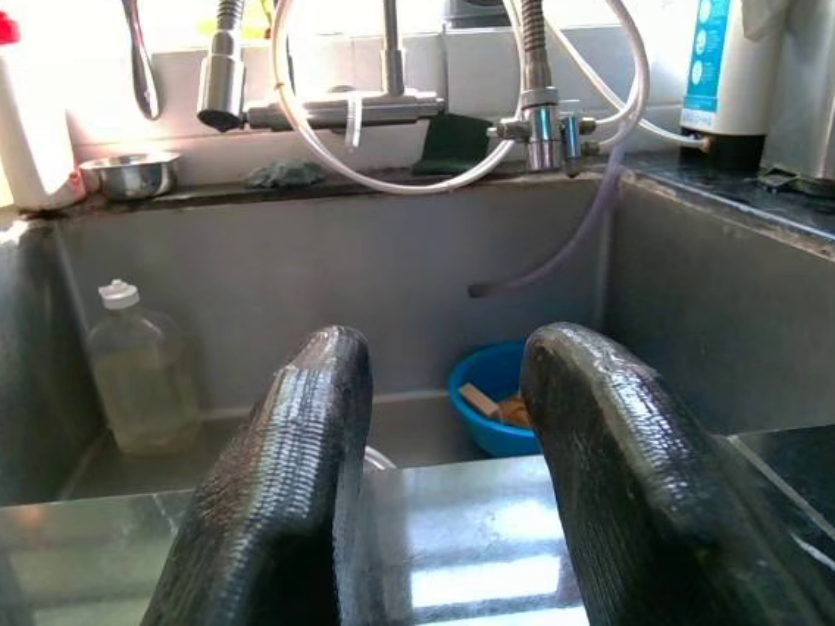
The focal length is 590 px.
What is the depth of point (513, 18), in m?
0.562
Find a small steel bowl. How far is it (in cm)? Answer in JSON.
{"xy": [130, 177], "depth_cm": 52.5}
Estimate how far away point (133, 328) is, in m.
0.517
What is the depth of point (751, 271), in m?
0.369
